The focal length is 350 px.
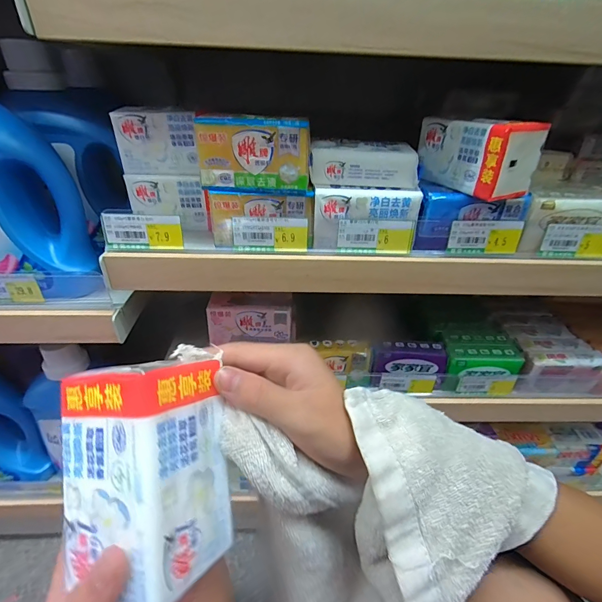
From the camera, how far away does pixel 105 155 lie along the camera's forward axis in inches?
18.33

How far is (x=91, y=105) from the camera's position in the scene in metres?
0.583

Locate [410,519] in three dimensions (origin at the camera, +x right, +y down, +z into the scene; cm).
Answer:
(6.3, 12.5, 19.9)

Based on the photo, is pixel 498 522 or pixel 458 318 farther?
pixel 458 318

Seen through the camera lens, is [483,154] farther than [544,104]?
No

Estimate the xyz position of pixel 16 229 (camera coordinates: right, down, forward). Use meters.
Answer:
(-0.314, -0.079, 0.382)

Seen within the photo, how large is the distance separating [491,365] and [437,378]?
0.077 metres

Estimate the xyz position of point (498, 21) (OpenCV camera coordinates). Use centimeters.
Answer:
(14.8, -20.9, 25.6)

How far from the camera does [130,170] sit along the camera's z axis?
0.393m

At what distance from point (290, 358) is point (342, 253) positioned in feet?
0.619

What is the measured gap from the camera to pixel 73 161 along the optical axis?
44.5cm

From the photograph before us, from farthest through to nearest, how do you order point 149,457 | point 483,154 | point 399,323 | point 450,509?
point 399,323 > point 483,154 > point 450,509 > point 149,457

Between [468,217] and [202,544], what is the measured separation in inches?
14.36

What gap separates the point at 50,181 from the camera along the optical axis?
37.4cm

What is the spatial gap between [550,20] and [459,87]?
12.30 inches

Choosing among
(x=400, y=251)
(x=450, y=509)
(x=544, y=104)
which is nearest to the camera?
(x=450, y=509)

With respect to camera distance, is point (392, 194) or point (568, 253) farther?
point (568, 253)

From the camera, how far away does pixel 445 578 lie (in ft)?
0.642

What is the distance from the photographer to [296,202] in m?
0.355

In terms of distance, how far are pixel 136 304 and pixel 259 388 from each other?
1.054ft

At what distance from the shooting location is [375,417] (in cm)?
21.9

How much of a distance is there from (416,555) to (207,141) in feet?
1.165

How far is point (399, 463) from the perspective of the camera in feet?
0.666
